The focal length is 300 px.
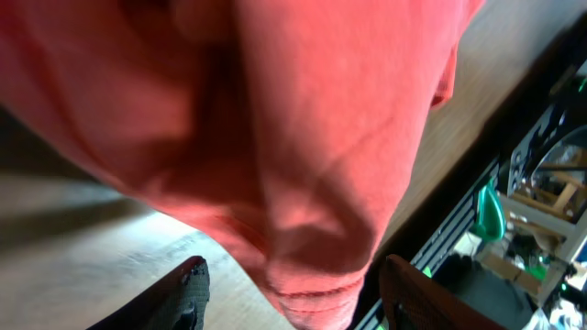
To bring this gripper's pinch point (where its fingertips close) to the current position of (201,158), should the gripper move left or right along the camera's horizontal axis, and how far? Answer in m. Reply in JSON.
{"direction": "left", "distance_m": 0.028}

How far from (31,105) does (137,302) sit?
0.179ft

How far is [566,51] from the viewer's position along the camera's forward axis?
30.0 centimetres

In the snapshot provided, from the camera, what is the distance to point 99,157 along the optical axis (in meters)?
0.08

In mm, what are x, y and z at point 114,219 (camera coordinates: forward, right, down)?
(101, -62, 18)

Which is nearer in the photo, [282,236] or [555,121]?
[282,236]

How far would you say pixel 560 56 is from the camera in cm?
29.8

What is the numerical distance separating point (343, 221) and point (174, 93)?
6.1 cm

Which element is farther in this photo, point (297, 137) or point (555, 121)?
point (555, 121)

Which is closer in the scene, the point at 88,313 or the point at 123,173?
the point at 123,173

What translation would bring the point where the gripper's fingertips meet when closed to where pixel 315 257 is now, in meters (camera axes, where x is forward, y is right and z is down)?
(0.001, 0.007, -0.004)

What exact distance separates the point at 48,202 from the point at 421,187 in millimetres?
223

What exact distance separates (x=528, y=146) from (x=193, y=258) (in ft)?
0.99

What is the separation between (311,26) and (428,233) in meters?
0.21

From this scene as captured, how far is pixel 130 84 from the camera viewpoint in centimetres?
7.5

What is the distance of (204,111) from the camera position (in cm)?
8.7

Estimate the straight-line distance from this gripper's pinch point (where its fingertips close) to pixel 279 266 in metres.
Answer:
0.005

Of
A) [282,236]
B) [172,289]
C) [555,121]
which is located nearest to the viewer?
[172,289]

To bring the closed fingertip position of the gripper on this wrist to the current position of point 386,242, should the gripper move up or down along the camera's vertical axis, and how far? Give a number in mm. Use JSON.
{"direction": "down", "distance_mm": 25}

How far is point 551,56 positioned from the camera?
30.2 centimetres

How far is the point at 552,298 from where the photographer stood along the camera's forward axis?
1.00 meters

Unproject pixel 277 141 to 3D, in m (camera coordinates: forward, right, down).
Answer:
(0.076, -0.005, -0.006)

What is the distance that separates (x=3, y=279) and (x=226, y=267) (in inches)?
3.00

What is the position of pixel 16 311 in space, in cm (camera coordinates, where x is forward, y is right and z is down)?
(9.3, -8.8, 4.6)

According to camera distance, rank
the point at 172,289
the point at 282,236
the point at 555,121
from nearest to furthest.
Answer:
the point at 172,289, the point at 282,236, the point at 555,121

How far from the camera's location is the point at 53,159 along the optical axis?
0.09m

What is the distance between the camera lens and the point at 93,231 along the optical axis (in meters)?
0.10
